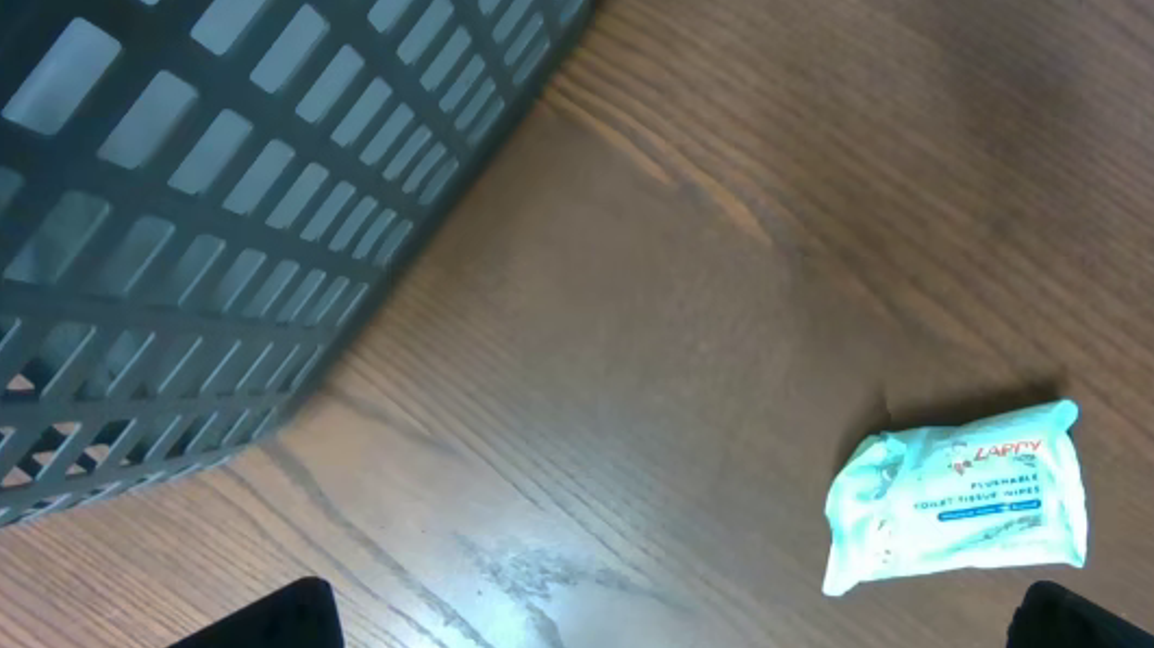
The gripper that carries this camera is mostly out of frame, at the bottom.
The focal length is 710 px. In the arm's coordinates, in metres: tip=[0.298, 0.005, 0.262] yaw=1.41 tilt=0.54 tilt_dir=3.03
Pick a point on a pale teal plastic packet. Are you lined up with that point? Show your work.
Pale teal plastic packet: pixel (952, 496)
Where the gripper would land: (682, 481)
Offset right in the image ≈ 0.131 m
Offset up in the image ≈ -0.005 m
Image right, in the arm's axes = (cos(yaw), sin(yaw)) = (cos(1.41), sin(1.41)) = (0.160, 0.987)
Image up, in the arm's axes = (-sin(yaw), cos(yaw)) = (-0.987, 0.160)
Move = offset right * image right + offset up * image up = 0.131 * (0.160, 0.987) + (-0.005) * (-0.987, 0.160) = (0.026, 0.128) m
Goal = tip + move = (0.298, 0.005) + (0.026, 0.128) = (0.324, 0.133) m
Distance to move = sqrt(0.026^2 + 0.128^2) = 0.131 m
Lined up (within 0.02 m)? 0.131 >= 0.02, so no
